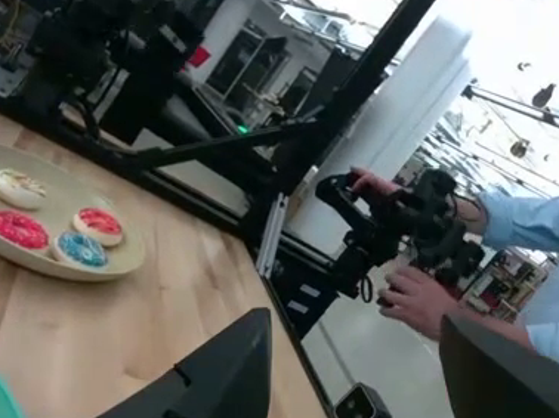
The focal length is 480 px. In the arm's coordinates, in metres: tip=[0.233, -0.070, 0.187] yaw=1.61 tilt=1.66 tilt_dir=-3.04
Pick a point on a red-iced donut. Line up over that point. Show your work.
Red-iced donut: pixel (11, 223)
Going straight down, the gripper lands: below the image
Error right in the image ≈ -0.186 m
Error up in the image ≈ 0.266 m
Image right, in the arm's axes = (cos(yaw), sin(yaw)) = (cos(1.61), sin(1.61)) = (-0.039, 0.999)
Image up, in the arm's axes = (-sin(yaw), cos(yaw)) = (-0.999, -0.039)
Move = error right * image right + error up * image up = -0.186 * (-0.039, 0.999) + 0.266 * (-0.999, -0.039) = (-0.258, -0.196) m
Goal = tip + move = (0.233, -0.070) + (-0.258, -0.196) = (-0.025, -0.266) m
Distance to move = sqrt((-0.258)^2 + (-0.196)^2) = 0.324 m
Lined up before moving (within 0.02 m)? 0.324 >= 0.02, so no
